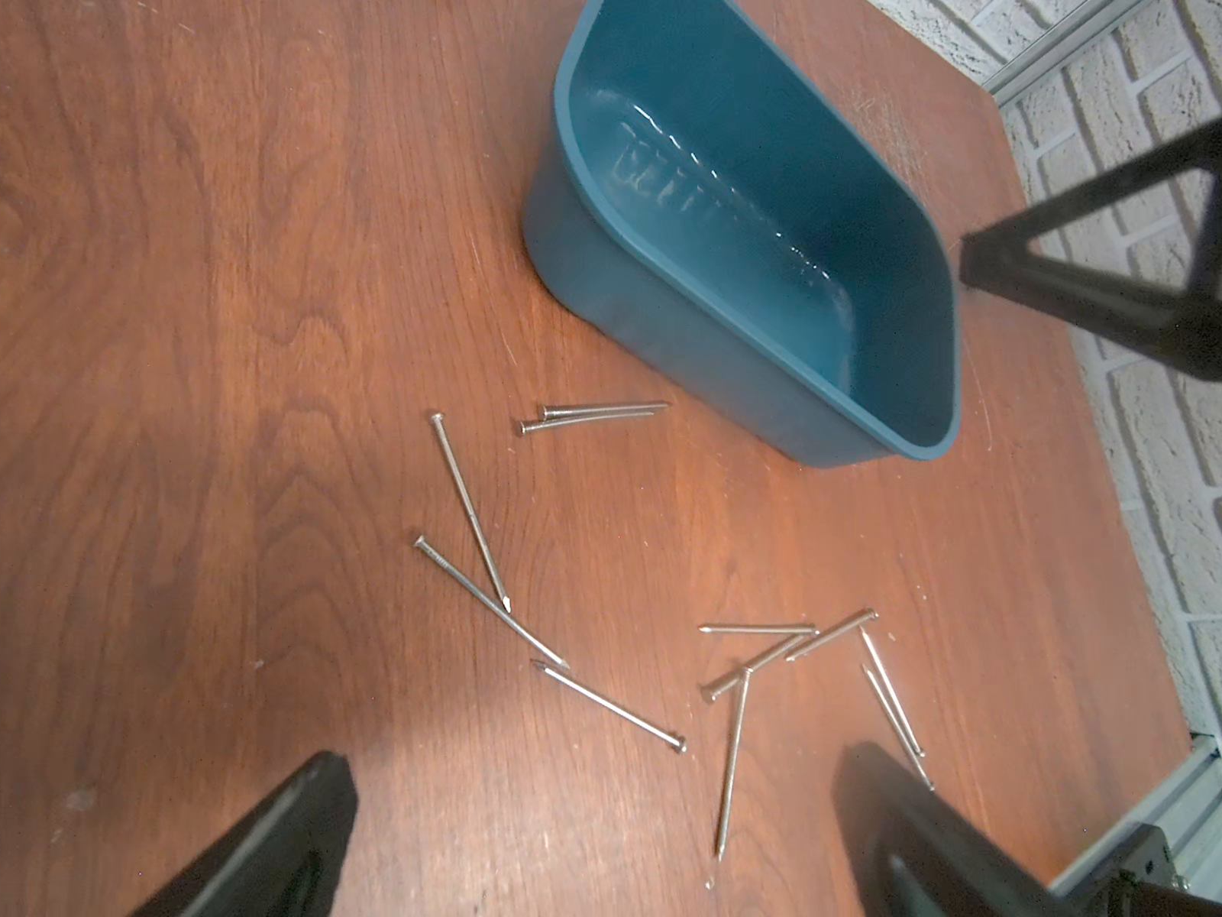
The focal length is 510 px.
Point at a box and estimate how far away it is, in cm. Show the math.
Pixel: (593, 261)
Opposite edges: (559, 63), (943, 455)
Span in pixels = sqrt((943 - 559)^2 + (455 - 63)^2) = 549 px
Real span: about 22.9 cm
Depth = focal length * real span / span in pixels = 510 * 22.9 / 549 = 21.3 cm
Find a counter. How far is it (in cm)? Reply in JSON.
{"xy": [116, 318], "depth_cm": 15.6}
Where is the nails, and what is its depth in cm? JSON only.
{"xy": [756, 665], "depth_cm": 24.5}
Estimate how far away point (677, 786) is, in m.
0.216
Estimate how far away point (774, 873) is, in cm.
23.0
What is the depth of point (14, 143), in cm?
15.3
